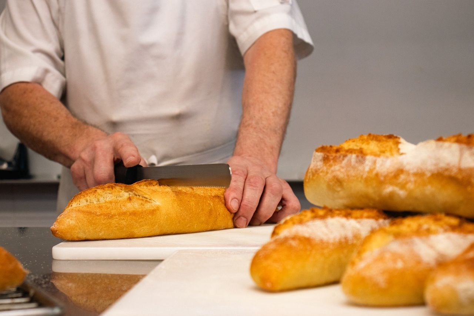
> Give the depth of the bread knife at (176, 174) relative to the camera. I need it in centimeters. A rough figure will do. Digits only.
136
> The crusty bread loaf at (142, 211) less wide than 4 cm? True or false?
False
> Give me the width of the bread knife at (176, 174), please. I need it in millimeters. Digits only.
33
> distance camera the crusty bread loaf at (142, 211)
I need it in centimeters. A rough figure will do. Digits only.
125
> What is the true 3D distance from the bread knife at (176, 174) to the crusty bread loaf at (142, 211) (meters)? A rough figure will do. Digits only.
0.13
